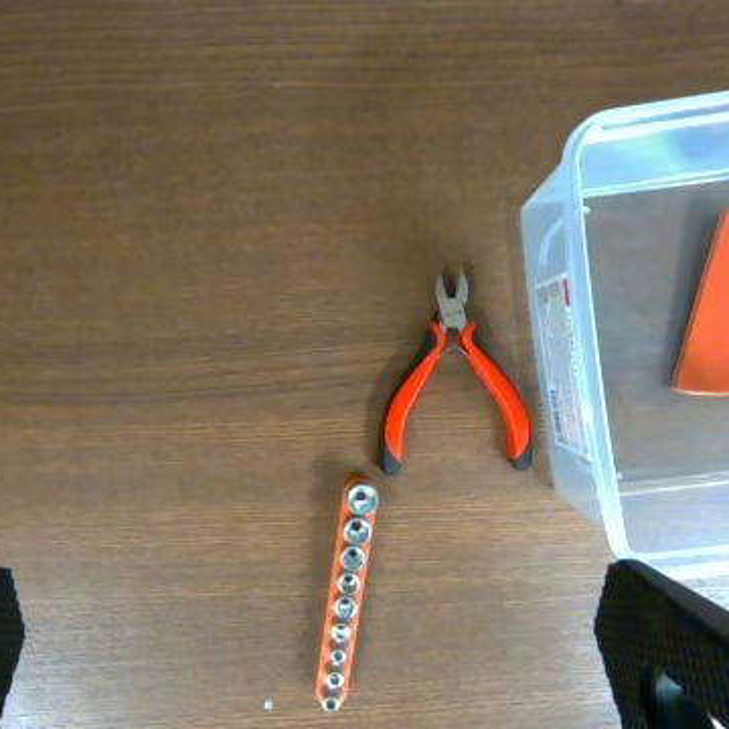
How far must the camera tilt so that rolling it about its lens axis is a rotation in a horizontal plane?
4°
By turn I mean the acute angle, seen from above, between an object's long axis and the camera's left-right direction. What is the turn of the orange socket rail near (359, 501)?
81°
